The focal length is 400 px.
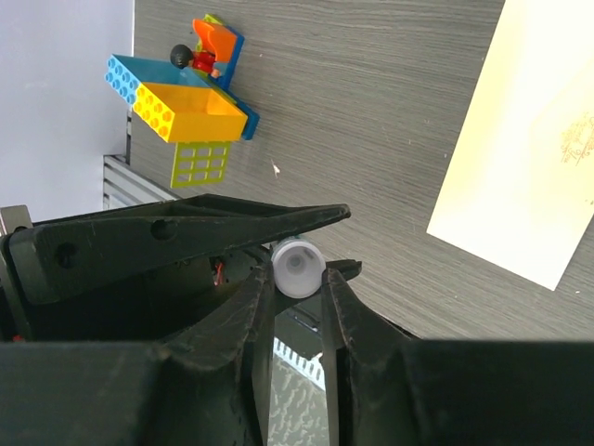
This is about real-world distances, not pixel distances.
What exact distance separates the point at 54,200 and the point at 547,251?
0.718 metres

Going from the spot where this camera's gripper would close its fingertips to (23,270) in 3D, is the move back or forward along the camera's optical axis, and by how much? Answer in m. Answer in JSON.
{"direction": "back", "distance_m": 0.031}

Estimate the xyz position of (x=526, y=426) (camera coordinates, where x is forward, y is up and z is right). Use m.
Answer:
(0.029, -0.015, 0.017)

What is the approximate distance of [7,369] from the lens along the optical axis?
0.109ft

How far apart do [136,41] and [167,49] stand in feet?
0.262

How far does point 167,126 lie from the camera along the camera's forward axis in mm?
389

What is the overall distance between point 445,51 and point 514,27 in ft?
0.169

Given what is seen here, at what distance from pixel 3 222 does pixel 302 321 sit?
0.385 m

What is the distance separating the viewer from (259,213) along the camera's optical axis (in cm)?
19.3

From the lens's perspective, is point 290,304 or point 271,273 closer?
point 271,273

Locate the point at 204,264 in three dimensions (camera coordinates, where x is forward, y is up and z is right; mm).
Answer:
(201, -21, -46)

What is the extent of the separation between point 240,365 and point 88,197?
749 mm

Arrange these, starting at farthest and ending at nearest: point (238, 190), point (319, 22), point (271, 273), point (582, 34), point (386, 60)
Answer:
1. point (238, 190)
2. point (319, 22)
3. point (386, 60)
4. point (582, 34)
5. point (271, 273)

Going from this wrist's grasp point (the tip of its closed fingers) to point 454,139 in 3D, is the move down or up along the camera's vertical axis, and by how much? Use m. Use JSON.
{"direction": "up", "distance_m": 0.089}

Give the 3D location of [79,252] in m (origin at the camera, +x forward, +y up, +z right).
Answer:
(0.125, -0.009, -0.067)

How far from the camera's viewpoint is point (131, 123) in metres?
0.679

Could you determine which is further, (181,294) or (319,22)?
(319,22)

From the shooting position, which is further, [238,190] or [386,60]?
[238,190]

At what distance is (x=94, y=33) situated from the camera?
24.68 inches

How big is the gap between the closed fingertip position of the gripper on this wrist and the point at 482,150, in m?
0.236

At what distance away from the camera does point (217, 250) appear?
0.498 ft

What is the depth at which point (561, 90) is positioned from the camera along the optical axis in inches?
10.81

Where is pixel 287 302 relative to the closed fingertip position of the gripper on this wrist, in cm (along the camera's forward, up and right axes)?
(1.3, -1.2, -0.5)

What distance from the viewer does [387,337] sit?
0.266 ft

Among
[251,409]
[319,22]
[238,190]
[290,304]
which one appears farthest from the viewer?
[238,190]

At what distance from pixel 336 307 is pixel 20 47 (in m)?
0.666

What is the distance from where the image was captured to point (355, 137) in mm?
391
